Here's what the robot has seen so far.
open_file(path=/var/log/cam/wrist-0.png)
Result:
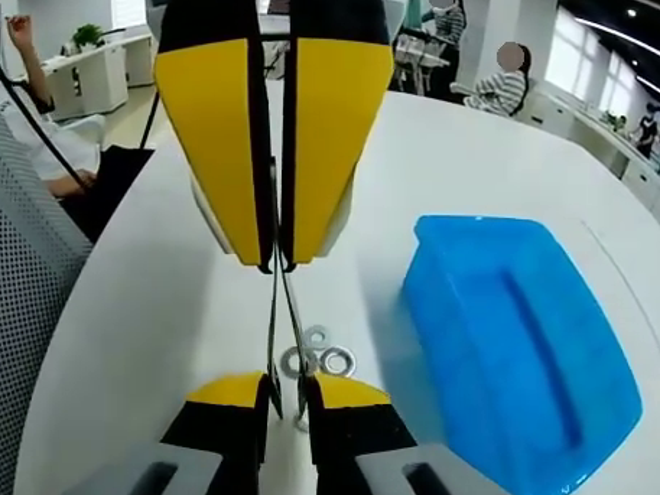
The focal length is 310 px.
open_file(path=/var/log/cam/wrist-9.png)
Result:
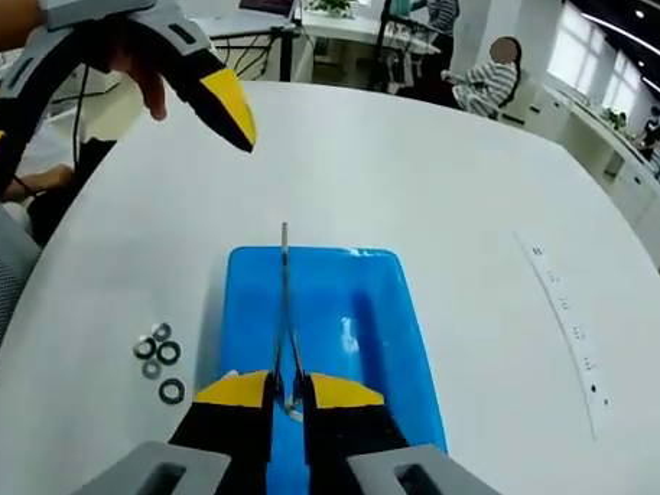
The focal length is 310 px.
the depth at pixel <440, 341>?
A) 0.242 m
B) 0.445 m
A
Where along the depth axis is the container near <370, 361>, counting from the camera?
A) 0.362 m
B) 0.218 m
B
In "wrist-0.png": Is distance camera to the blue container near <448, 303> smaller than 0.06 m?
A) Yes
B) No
B
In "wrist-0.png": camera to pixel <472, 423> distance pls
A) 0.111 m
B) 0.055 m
A
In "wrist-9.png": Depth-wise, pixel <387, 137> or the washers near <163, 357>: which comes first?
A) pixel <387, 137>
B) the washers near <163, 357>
B
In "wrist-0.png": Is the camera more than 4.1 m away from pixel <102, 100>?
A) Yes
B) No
B
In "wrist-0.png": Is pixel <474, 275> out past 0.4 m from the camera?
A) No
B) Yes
A
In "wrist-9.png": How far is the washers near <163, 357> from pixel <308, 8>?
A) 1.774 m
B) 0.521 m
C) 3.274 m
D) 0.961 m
C
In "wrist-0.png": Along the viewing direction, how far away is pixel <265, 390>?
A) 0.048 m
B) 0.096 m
B
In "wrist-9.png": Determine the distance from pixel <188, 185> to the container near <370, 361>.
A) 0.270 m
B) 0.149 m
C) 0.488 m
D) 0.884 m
A
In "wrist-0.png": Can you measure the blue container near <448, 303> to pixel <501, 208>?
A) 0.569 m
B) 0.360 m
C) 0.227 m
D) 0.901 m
C
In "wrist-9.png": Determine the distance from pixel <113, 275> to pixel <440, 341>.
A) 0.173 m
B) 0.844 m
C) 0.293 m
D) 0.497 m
C
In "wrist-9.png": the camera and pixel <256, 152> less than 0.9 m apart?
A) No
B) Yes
B
